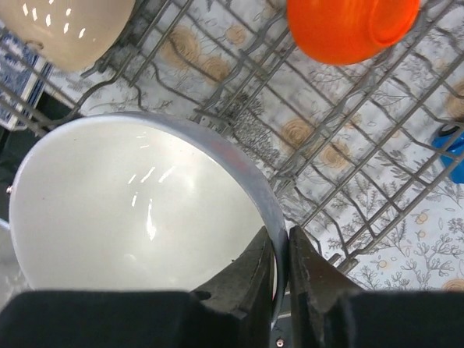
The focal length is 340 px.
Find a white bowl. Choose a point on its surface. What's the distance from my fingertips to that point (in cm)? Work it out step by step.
Where the fingertips would meet: at (281, 232), depth ~ 14.9 cm
White bowl: at (136, 218), depth ~ 18.1 cm
Forward = object depth - fingertip depth = 18.1 - 14.9 = 3.2 cm
Right of the fingertips ~ -7.9 cm
Down from the fingertips ~ -0.4 cm
Distance = sqrt(forward**2 + right**2 + down**2) = sqrt(3.2**2 + (-7.9)**2 + (-0.4)**2) = 8.5 cm
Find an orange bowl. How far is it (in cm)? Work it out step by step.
Location: (342, 29)
Edges: (292, 32), (406, 32)
Apparent size = 406 - 292 = 114 px
True size ~ 8.7 cm
Depth = focal length * true size / apparent size = 340 * 8.7 / 114 = 25.9 cm
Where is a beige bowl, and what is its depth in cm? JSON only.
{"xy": [69, 29], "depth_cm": 24.6}
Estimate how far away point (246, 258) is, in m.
0.102
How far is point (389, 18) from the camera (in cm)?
23.9
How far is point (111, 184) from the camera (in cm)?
16.7
